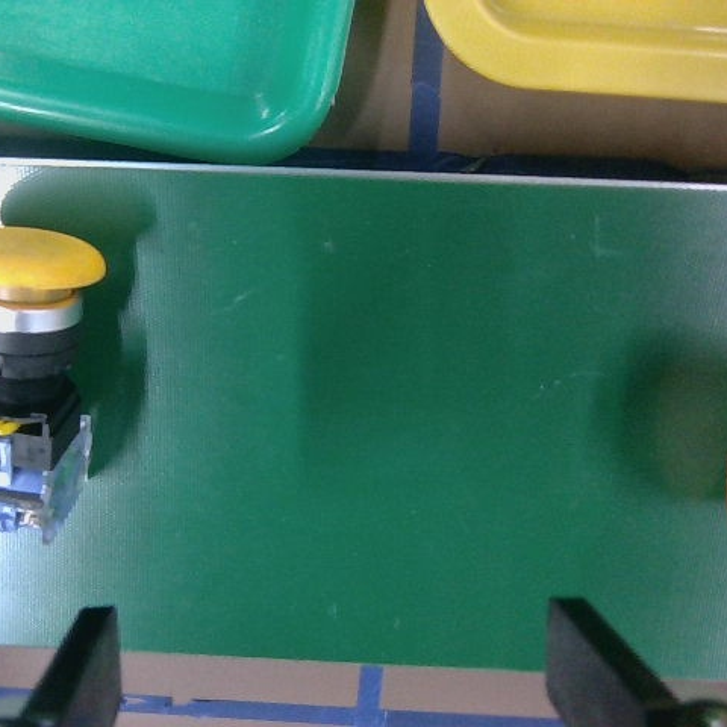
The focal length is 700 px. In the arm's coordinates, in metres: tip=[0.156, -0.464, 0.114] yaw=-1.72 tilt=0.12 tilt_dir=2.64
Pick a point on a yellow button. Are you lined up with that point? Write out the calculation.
Yellow button: pixel (32, 258)
Going straight down, the gripper lands at: (322, 521)
Error right in the image ≈ -0.068 m
Error up in the image ≈ 0.081 m
Image right, in the arm's axes = (cos(yaw), sin(yaw)) = (cos(-1.72), sin(-1.72)) = (-0.149, -0.989)
Image up, in the arm's axes = (-sin(yaw), cos(yaw)) = (0.989, -0.149)
Move = error right × image right + error up × image up = -0.068 × (-0.149, -0.989) + 0.081 × (0.989, -0.149) = (0.090, 0.055) m
New position = tip + move = (0.156, -0.464) + (0.090, 0.055) = (0.246, -0.409) m
Length of the move = √(0.090² + 0.055²) = 0.105 m
Lined up (within 0.02 m)? 0.105 ≥ 0.02, so no
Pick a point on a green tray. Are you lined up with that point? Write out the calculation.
Green tray: pixel (214, 79)
Going straight down, the gripper lands at: (322, 521)
Error right in the image ≈ -0.033 m
Error up in the image ≈ 0.133 m
Image right, in the arm's axes = (cos(yaw), sin(yaw)) = (cos(-1.72), sin(-1.72)) = (-0.149, -0.989)
Image up, in the arm's axes = (-sin(yaw), cos(yaw)) = (0.989, -0.149)
Move = error right × image right + error up × image up = -0.033 × (-0.149, -0.989) + 0.133 × (0.989, -0.149) = (0.136, 0.013) m
New position = tip + move = (0.156, -0.464) + (0.136, 0.013) = (0.292, -0.451) m
Length of the move = √(0.136² + 0.013²) = 0.137 m
Lined up (within 0.02 m)? 0.137 ≥ 0.02, so no
